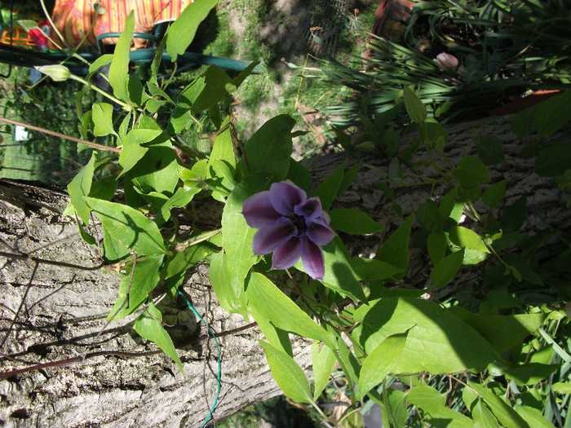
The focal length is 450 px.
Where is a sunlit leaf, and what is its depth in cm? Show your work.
Pixel: (287, 374)
Edge pixels: (263, 341), (308, 402)
Size in pixels = sqrt((308 - 263)^2 + (402 - 341)^2) = 76 px
True size ≈ 7.1 cm
Depth = focal length * true size / size in pixels = 450 * 7.1 / 76 = 42.0 cm
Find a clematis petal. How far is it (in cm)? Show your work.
Pixel: (312, 258)
Edge pixels: (304, 236), (320, 279)
Size in pixels = sqrt((320 - 304)^2 + (279 - 236)^2) = 46 px
True size ≈ 3.7 cm
Depth = focal length * true size / size in pixels = 450 * 3.7 / 46 = 36.2 cm
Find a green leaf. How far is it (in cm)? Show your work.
Pixel: (423, 337)
Edge pixels: (353, 314), (497, 358)
Size in pixels = sqrt((497 - 353)^2 + (358 - 314)^2) = 151 px
True size ≈ 13.1 cm
Depth = focal length * true size / size in pixels = 450 * 13.1 / 151 = 39.0 cm
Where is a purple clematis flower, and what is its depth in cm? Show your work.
Pixel: (289, 227)
Edge pixels: (259, 192), (325, 271)
Size in pixels = sqrt((325 - 259)^2 + (271 - 192)^2) = 103 px
True size ≈ 8.5 cm
Depth = focal length * true size / size in pixels = 450 * 8.5 / 103 = 37.1 cm
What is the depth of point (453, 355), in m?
0.378
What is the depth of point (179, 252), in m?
0.448
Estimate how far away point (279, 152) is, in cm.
39.5
